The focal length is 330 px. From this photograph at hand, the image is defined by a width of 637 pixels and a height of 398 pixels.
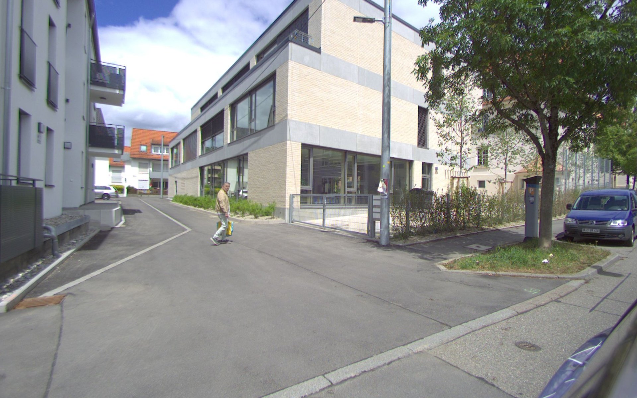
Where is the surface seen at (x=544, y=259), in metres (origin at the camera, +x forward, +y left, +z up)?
(6.86, -4.81, -1.29)

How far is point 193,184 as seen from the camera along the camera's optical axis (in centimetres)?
3144

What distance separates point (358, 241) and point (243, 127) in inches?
648

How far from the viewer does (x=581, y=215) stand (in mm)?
10823

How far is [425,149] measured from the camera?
72.2 feet

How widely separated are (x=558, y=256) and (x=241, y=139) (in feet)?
55.2

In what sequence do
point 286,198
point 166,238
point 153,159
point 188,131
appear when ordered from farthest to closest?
point 153,159 → point 188,131 → point 286,198 → point 166,238

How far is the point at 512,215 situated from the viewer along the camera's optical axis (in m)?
14.7

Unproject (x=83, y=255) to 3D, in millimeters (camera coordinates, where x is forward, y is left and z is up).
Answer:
(7212, 5054, -1264)

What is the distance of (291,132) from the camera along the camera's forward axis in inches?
590

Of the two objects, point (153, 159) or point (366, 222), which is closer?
point (366, 222)

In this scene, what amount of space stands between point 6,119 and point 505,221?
16525 millimetres

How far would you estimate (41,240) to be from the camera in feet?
19.7

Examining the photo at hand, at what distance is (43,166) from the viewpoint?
9.45 m

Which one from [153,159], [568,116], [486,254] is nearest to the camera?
[486,254]

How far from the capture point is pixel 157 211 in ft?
69.4

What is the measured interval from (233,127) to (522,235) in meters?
17.8

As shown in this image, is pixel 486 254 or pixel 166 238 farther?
pixel 166 238

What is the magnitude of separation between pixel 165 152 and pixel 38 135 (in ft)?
166

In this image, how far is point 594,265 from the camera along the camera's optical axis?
21.7ft

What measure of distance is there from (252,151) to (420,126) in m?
11.5

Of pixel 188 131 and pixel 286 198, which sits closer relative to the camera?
pixel 286 198

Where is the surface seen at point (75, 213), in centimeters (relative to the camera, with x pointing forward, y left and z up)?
(1092, 791, -58)
